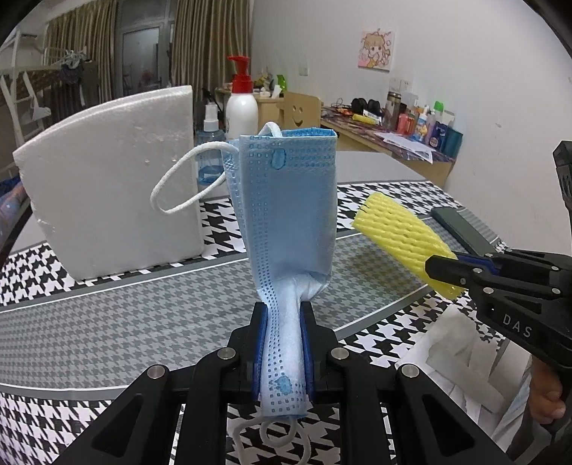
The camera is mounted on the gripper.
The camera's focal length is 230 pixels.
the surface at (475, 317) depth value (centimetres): 19.2
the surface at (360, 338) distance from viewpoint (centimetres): 17.5
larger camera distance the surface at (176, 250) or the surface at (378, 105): surface at (378, 105)
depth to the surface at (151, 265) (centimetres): 21.2
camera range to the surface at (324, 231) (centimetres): 10.0
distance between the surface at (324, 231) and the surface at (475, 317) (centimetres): 24.7
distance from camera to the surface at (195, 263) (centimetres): 22.3
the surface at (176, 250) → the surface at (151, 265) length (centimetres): 3.4
